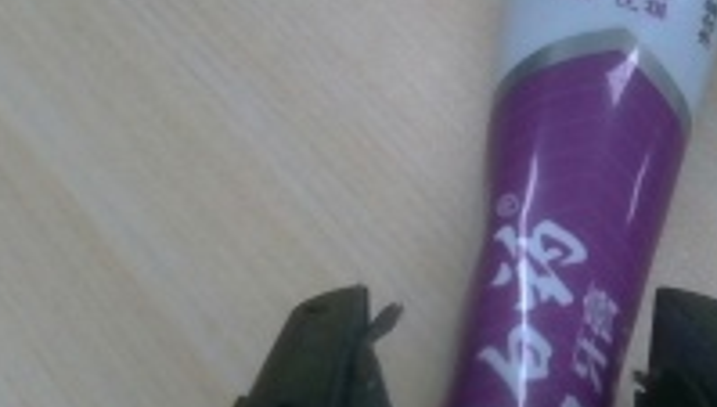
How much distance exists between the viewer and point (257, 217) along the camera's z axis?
0.15 m

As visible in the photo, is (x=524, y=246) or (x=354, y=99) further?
(x=354, y=99)

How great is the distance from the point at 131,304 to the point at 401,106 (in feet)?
0.20

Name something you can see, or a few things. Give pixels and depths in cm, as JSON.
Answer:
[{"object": "toothpaste tube", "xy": [560, 311], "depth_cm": 10.4}]

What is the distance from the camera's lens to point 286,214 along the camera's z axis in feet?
0.48

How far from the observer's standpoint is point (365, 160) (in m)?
0.15

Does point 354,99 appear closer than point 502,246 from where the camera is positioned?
No

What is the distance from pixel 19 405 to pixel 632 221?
0.11 meters

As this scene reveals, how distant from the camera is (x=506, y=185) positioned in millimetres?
115

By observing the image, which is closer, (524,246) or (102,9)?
(524,246)

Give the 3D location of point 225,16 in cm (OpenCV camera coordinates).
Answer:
(-2.5, -3.6, 16.1)

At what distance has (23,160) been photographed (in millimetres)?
159

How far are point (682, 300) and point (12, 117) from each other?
0.13 m

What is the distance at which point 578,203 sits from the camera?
0.11 metres

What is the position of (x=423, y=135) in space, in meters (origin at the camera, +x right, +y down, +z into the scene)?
(0.013, -0.012, 0.148)

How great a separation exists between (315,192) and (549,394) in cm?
6.4

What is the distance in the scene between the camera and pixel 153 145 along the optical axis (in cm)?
15.6

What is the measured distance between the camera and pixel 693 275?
0.13 m
